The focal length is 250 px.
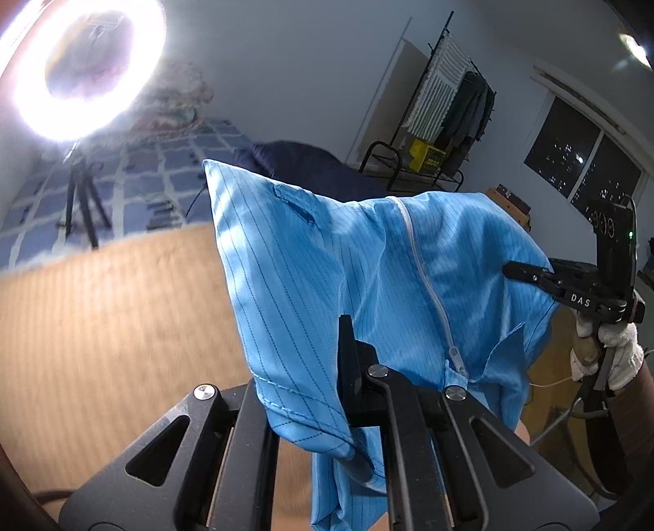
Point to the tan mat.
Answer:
[102,327]

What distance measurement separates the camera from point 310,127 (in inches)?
64.42

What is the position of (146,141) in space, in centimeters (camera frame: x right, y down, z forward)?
(-68.9, -45.0, 68.7)

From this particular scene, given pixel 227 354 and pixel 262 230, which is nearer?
pixel 262 230

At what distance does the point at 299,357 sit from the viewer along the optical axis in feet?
0.23

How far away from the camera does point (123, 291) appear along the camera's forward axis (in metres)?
0.29

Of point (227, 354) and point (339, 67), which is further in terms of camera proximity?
point (339, 67)

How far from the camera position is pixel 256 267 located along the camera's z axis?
0.272 feet

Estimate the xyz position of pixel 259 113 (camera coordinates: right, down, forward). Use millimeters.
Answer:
(-424, -905, 1318)

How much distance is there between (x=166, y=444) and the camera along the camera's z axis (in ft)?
0.14

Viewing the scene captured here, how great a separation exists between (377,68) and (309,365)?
2155 mm

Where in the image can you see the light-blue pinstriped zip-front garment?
(327, 261)

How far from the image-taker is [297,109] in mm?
1466

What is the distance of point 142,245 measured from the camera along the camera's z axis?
1.190ft

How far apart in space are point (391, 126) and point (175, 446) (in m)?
2.50

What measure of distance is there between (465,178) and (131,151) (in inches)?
124.79

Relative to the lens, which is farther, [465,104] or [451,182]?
[451,182]

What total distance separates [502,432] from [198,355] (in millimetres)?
329

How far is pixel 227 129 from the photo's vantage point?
1.05 m
